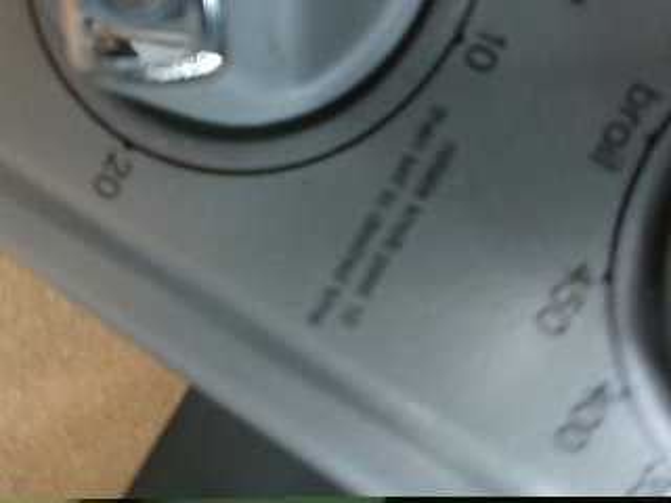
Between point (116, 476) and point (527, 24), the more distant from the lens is point (116, 476).
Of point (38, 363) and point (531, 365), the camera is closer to point (531, 365).
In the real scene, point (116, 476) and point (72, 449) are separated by 3in, point to point.
